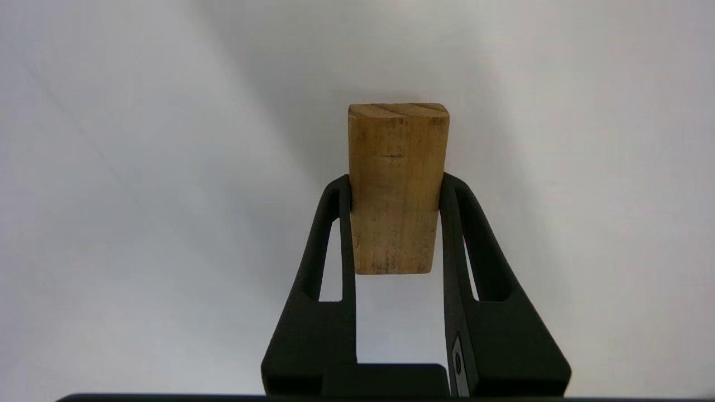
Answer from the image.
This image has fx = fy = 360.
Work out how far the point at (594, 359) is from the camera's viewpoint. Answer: About 23.9 cm
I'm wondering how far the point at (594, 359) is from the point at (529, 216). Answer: About 12.9 cm
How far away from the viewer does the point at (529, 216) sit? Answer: About 18.9 cm
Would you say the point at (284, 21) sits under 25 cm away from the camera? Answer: Yes
